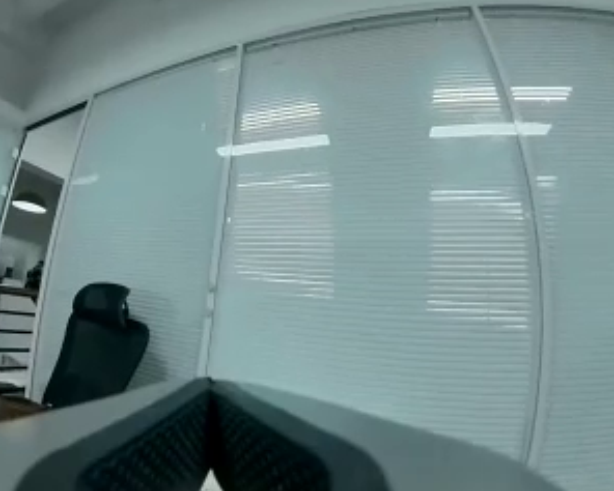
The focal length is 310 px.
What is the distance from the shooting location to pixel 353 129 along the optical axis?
1201 millimetres

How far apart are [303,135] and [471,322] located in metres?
0.90

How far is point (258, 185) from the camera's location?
122.5 centimetres

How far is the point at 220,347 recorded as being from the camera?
1098 millimetres

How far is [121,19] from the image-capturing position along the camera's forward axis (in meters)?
1.78

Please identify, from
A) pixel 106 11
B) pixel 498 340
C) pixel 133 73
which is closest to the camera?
pixel 498 340

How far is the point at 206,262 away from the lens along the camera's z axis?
1.20 meters

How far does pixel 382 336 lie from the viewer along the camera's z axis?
1008 millimetres

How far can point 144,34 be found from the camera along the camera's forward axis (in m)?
1.65

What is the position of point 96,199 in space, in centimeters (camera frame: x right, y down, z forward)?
(-111.4, -24.5, 141.3)

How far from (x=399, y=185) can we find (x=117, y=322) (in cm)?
116.3

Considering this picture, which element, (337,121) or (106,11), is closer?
(337,121)

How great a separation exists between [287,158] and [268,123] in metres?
0.21

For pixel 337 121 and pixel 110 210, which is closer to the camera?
pixel 337 121

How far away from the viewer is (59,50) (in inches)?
76.18

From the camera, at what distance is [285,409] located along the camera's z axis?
8.8 cm

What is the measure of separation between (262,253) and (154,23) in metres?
1.81

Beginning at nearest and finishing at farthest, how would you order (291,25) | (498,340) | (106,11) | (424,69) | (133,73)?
(498,340)
(424,69)
(291,25)
(133,73)
(106,11)

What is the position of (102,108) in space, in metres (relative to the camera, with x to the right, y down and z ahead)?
(-1.247, -0.876, 1.580)

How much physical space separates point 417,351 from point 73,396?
126.4cm

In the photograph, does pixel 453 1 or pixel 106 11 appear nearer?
pixel 453 1

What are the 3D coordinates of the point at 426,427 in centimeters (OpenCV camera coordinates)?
(39.0, 55.9, 91.4)

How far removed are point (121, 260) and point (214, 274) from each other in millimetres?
528
